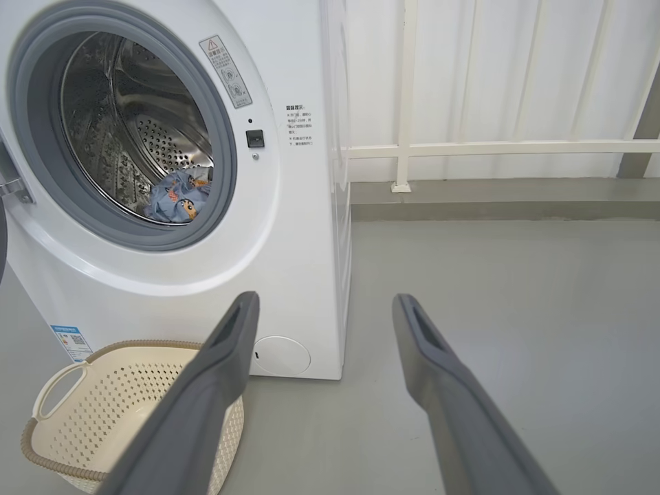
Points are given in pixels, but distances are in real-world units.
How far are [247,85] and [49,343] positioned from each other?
0.793 metres

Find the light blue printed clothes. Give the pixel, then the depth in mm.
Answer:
(177, 196), 560 mm

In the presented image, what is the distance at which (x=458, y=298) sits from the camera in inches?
32.90

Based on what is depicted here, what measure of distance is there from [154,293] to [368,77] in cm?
93.3

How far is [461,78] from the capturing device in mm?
1101

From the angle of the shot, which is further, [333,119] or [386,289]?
[386,289]

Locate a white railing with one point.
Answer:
(529, 148)

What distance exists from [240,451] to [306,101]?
521mm

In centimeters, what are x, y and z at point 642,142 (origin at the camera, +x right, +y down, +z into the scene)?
(105.3, -35.4, 114.5)

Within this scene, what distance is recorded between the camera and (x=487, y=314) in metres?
0.779

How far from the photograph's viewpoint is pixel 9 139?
17.35 inches

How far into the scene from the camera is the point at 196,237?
499 mm

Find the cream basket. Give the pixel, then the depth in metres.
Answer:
(130,405), 0.588 metres

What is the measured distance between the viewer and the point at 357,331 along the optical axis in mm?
745

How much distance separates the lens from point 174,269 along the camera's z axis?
0.535 m

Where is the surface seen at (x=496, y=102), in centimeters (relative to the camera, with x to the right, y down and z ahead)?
(55.5, -48.7, 114.2)

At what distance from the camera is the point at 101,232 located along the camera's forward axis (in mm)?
511

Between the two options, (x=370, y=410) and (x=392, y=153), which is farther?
(x=392, y=153)

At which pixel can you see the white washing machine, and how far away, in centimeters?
(295,261), 48.2 centimeters

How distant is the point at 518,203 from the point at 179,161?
3.610 feet

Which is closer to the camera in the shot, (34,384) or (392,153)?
(34,384)
